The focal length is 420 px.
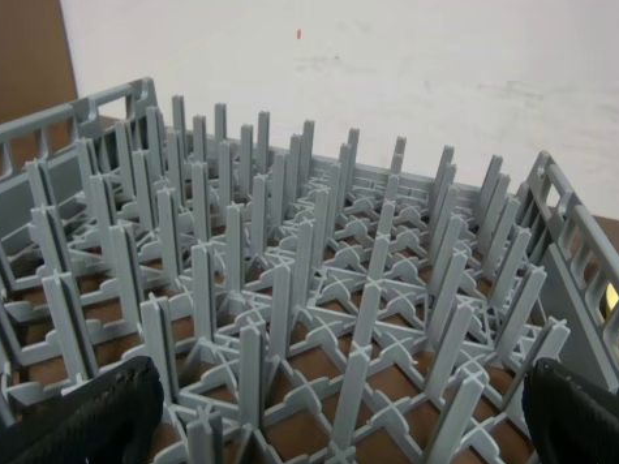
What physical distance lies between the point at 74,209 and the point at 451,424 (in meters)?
0.39

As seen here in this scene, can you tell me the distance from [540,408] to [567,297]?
0.27 m

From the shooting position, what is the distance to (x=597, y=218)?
0.55 meters

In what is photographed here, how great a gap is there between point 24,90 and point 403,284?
1.861 feet

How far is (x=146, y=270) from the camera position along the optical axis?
345 mm

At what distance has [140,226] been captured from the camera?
15.67 inches

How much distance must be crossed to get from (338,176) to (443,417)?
0.972 ft

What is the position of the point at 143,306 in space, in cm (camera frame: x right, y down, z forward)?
(-8.2, 3.7, 21.7)

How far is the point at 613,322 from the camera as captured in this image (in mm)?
254

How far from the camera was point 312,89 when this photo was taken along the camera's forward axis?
579 mm

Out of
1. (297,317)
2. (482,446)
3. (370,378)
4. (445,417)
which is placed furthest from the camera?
(297,317)

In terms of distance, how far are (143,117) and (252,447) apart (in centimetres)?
42.4

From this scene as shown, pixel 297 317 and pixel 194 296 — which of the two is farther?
pixel 297 317

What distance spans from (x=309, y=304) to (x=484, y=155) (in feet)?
1.19

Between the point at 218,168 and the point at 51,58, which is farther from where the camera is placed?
the point at 51,58

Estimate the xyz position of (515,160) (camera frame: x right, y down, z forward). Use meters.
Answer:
(0.276, -0.095, 0.547)

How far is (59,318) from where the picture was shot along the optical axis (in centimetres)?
23.6

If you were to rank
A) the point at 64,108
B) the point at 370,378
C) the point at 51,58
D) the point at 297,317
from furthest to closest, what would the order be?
1. the point at 51,58
2. the point at 64,108
3. the point at 297,317
4. the point at 370,378

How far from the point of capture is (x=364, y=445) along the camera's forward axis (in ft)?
0.81

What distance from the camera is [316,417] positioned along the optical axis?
25.2cm

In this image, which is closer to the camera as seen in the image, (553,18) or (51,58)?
(553,18)

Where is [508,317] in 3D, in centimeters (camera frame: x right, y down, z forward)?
(14.5, 6.2, 29.6)

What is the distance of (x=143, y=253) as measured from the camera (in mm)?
368
